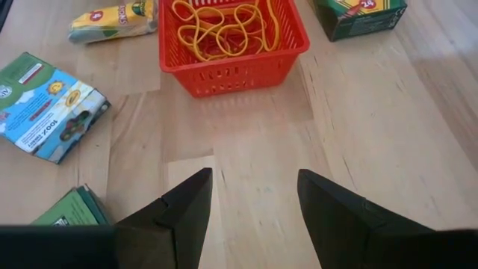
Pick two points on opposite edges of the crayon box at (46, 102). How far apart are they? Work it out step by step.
Physical size ≈ 7.6 cm
Endpoints: (22, 149), (63, 72)
Size in the image = √((63 − 22)² + (149 − 72)²) = 87 px
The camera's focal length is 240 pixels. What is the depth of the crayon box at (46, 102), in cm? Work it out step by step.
Distance from the camera = focal length × physical size ÷ size in the image = 240 × 7.6 ÷ 87 = 21.0 cm
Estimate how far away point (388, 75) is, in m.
0.236
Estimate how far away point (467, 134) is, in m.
0.206
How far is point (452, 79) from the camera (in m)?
0.230
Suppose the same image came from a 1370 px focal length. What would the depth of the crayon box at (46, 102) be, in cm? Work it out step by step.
Distance from the camera = focal length × physical size ÷ size in the image = 1370 × 7.6 ÷ 87 = 119.7 cm
